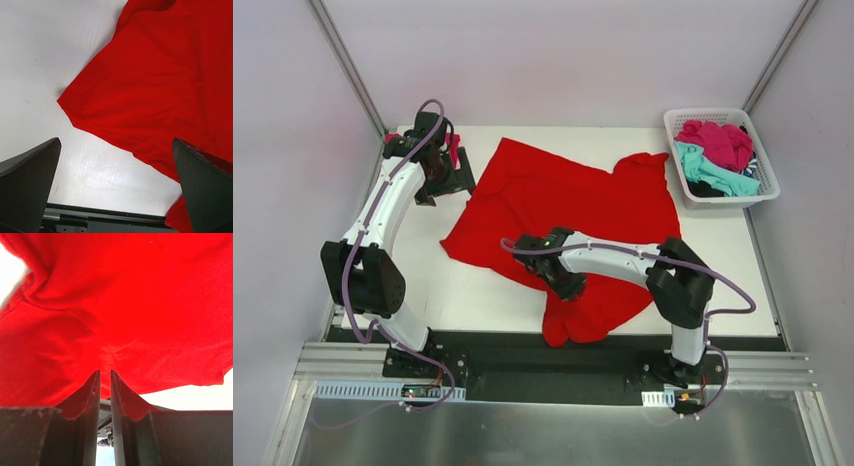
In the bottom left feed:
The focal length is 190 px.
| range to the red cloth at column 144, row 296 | 14.8 cm. |
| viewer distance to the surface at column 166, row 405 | 36.4 cm. |
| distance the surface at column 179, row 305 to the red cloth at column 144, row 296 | 3.7 cm. |
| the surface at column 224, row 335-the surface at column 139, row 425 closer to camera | The surface at column 139, row 425. |
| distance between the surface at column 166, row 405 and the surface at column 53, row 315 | 29.7 cm. |
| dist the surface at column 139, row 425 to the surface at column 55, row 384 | 15.1 cm. |
